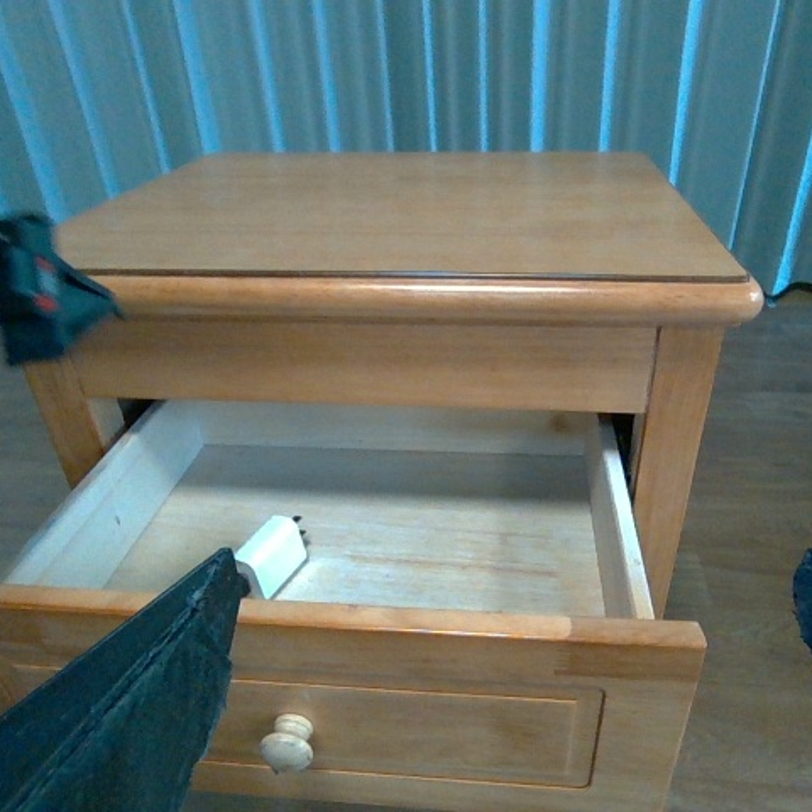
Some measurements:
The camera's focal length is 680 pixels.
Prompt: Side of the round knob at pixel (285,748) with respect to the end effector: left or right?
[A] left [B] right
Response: A

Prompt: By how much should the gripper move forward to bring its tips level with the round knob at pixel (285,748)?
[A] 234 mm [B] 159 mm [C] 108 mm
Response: C

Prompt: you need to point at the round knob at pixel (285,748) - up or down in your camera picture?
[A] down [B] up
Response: A

